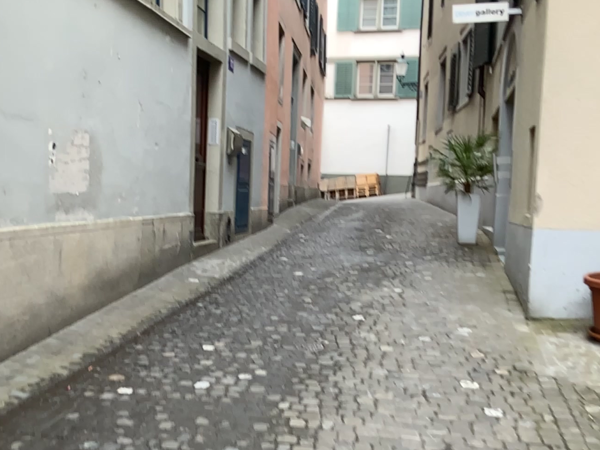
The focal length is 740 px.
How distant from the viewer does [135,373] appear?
423cm

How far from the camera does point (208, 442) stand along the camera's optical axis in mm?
3334

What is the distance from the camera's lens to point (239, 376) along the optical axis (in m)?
4.23

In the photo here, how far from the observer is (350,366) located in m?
4.46

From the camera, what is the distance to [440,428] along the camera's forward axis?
3590mm

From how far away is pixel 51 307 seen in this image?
486cm

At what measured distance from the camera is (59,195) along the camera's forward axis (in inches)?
192

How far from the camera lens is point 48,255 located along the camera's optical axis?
15.7 feet

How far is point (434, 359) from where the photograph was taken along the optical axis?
183 inches

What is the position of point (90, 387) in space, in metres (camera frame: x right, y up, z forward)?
(-1.15, -0.89, 3.97)
